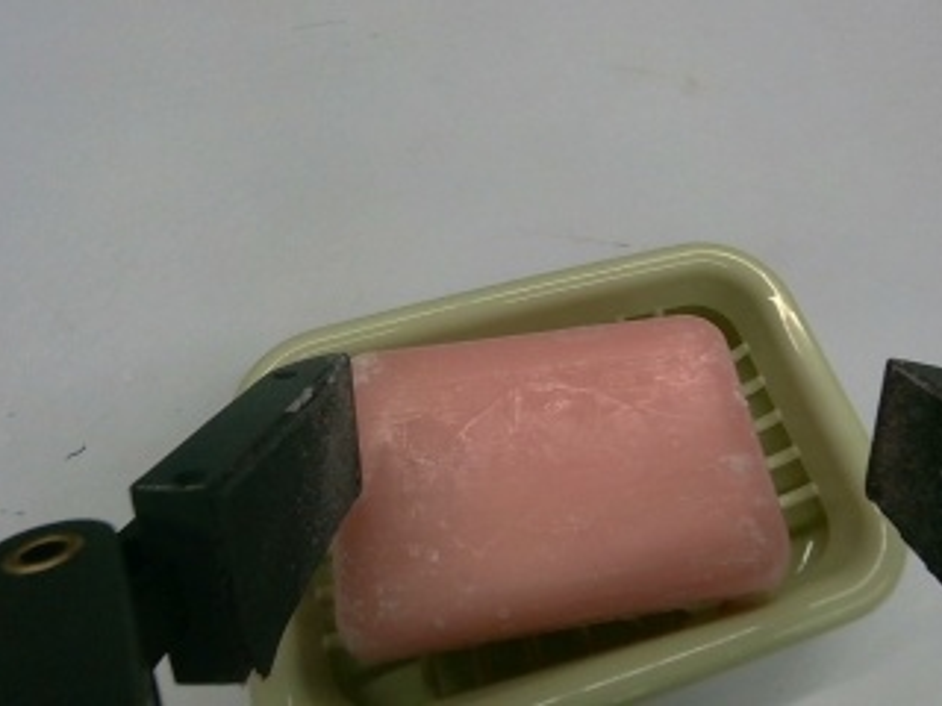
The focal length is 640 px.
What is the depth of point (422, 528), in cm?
10.3
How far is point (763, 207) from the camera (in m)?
0.196
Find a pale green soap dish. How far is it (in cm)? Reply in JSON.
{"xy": [607, 663], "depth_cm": 10.8}
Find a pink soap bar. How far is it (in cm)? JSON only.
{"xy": [566, 507], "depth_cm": 10.6}
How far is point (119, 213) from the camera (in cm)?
18.2
